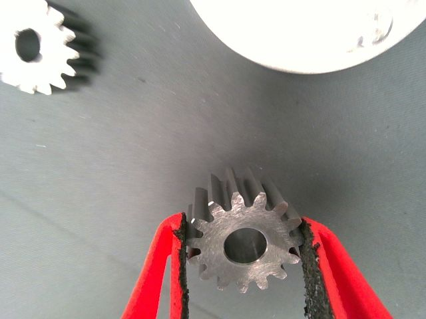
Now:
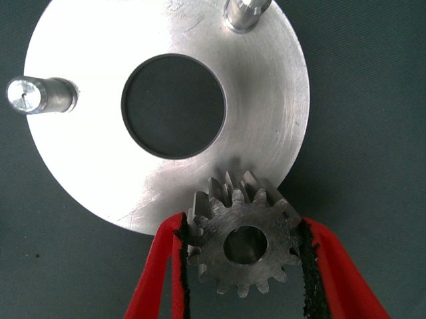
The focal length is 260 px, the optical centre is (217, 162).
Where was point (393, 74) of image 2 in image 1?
out of view
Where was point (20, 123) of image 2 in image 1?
out of view
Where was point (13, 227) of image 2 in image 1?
[130, 40]
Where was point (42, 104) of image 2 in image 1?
out of view
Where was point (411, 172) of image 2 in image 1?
out of view
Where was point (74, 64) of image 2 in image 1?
out of view
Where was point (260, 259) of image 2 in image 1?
moved
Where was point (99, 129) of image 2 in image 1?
out of view
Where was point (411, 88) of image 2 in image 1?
out of view
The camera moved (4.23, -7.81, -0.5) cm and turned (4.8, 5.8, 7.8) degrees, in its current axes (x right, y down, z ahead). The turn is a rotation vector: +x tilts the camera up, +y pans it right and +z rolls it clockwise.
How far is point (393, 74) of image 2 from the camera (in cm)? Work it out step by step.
Match in image 1: out of view, so can't triangulate
Estimated depth ~ 13.6 cm
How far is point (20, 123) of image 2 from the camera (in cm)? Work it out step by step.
Match in image 1: out of view, so can't triangulate
Estimated depth ~ 12.3 cm
